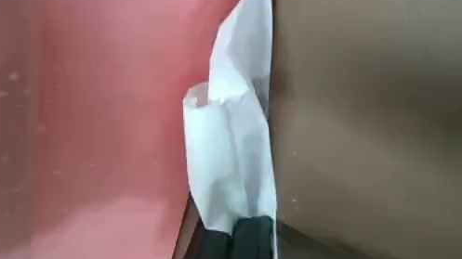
Question: Tell me how long the small white paper tissue at (226,110) is, end to end. Report lengths in cm. Roughly is fine.
Answer: 9 centimetres, roughly.

Question: Please work out how wide the small white paper tissue at (226,110) is. Report lengths in cm. Roughly is fine.
Answer: I'd put it at 4 centimetres.

